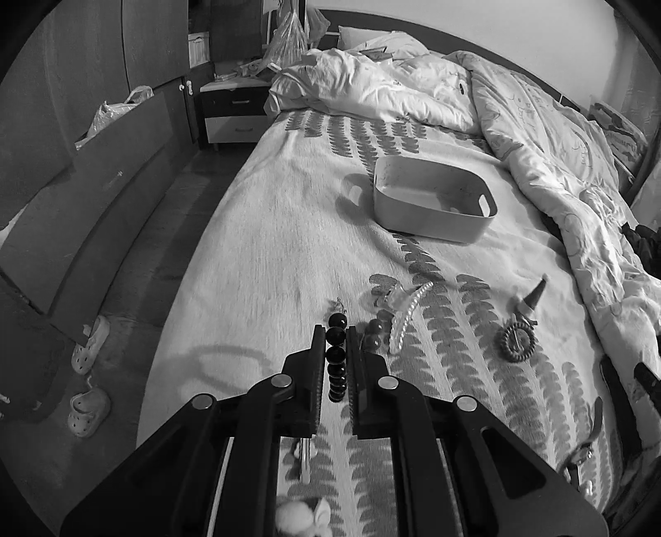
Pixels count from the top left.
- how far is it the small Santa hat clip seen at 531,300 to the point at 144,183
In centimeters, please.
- 115.5 cm
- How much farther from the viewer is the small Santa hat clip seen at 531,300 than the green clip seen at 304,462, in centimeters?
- 9.9 cm
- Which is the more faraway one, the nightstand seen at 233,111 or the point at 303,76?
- the nightstand seen at 233,111
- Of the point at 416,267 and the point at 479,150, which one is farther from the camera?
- the point at 479,150
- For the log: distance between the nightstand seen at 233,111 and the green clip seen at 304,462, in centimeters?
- 146.2 cm
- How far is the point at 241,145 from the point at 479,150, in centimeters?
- 129.7 cm
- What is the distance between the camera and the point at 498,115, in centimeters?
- 62.3 cm
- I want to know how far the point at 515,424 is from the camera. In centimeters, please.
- 19.8 cm
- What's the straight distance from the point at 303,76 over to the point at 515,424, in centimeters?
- 94.5 cm
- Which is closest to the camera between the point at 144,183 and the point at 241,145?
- the point at 144,183
